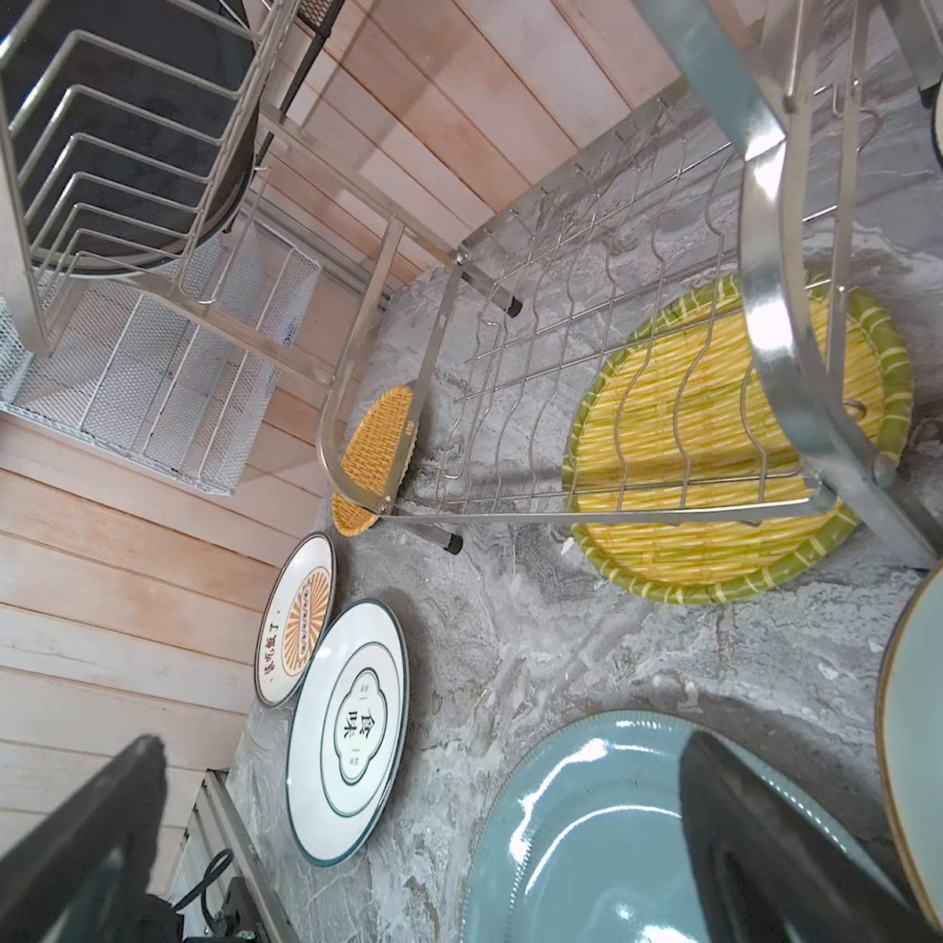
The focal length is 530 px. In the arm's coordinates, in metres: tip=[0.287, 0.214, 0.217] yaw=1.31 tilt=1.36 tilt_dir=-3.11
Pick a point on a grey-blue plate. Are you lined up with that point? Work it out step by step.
Grey-blue plate: at (579, 859)
Spot straight below the gripper: (877, 865)
Gap right in the picture ~ -0.122 m
Gap up in the picture ~ 0.015 m
Picture right, in the arm's axes = (cos(yaw), sin(yaw)) = (cos(1.31), sin(1.31)) = (0.258, 0.966)
Picture up, in the arm's axes = (-sin(yaw), cos(yaw)) = (-0.966, 0.258)
Move = gap right * picture right + gap up * picture up = -0.122 * (0.258, 0.966) + 0.015 * (-0.966, 0.258) = (-0.046, -0.114) m
Goal = tip + move = (0.287, 0.214) + (-0.046, -0.114) = (0.241, 0.100) m
Length of the move = sqrt((-0.046)**2 + (-0.114)**2) = 0.123 m
Lined up (within 0.02 m)? 0.123 >= 0.02, so no
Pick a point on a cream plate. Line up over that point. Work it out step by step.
Cream plate: at (354, 698)
Spot straight below the gripper: (877, 865)
Gap right in the picture ~ -0.349 m
Gap up in the picture ~ 0.155 m
Picture right, in the arm's axes = (cos(yaw), sin(yaw)) = (cos(1.31), sin(1.31)) = (0.258, 0.966)
Picture up, in the arm's axes = (-sin(yaw), cos(yaw)) = (-0.966, 0.258)
Move = gap right * picture right + gap up * picture up = -0.349 * (0.258, 0.966) + 0.155 * (-0.966, 0.258) = (-0.240, -0.297) m
Goal = tip + move = (0.287, 0.214) + (-0.240, -0.297) = (0.047, -0.083) m
Length of the move = sqrt((-0.240)**2 + (-0.297)**2) = 0.382 m
Lined up to begin with (within 0.02 m)? 0.382 >= 0.02, so no
